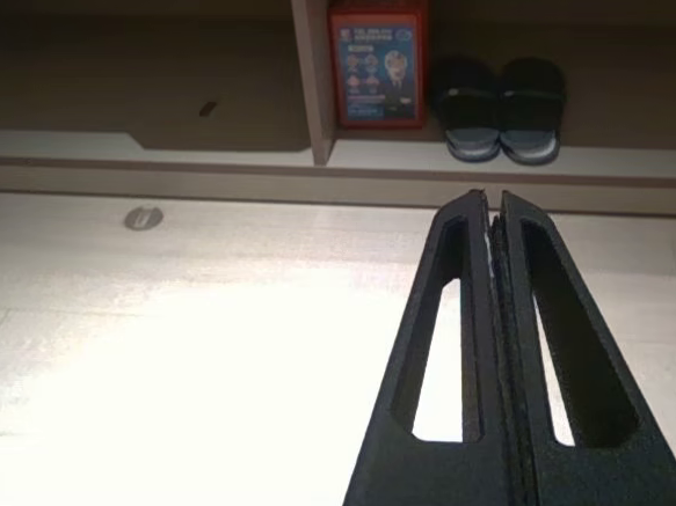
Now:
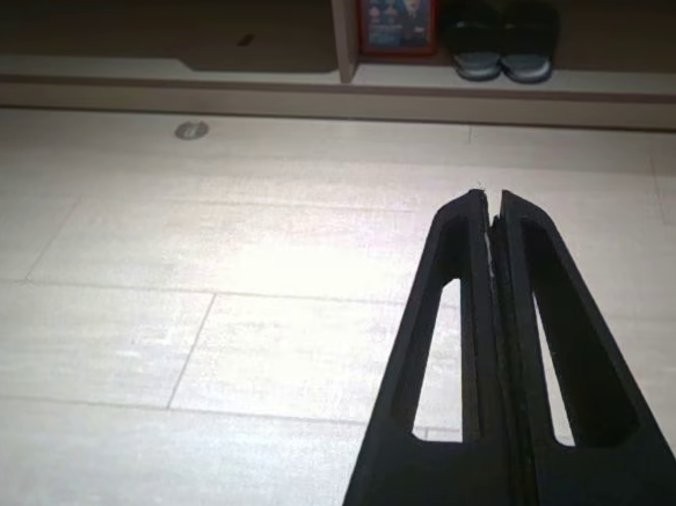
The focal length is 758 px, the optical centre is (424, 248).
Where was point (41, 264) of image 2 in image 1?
out of view
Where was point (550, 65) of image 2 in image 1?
[556, 143]
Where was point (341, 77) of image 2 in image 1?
[315, 157]
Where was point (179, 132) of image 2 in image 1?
[128, 221]
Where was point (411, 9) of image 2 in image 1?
[395, 78]
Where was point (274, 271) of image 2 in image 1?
[232, 412]
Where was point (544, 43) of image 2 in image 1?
[549, 116]
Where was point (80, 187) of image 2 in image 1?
[9, 295]
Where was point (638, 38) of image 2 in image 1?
[656, 105]
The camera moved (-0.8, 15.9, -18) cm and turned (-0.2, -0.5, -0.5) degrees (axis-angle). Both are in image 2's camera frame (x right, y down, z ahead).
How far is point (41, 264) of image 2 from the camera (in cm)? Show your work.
In image 1: out of view, so can't triangulate
Depth by eye ≈ 109.9 cm
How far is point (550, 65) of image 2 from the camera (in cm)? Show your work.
In image 1: (556, 143)
Lens distortion: small
With the camera's turn undone = (556, 143) rotated by (0.2, 0.5, 0.5) degrees = (564, 141)
Shift in y = 141 − 65 = 76 px
Pixels from centre = 141 − 248 = -107 px
Depth = (focal length × move down − pixels from centre × move ahead) ÷ shift = (758 × 15.9 − (-107) × (-18)) ÷ 76 = (12052.2 − 1926) ÷ 76 = 10126.2 ÷ 76 = 133.2 cm
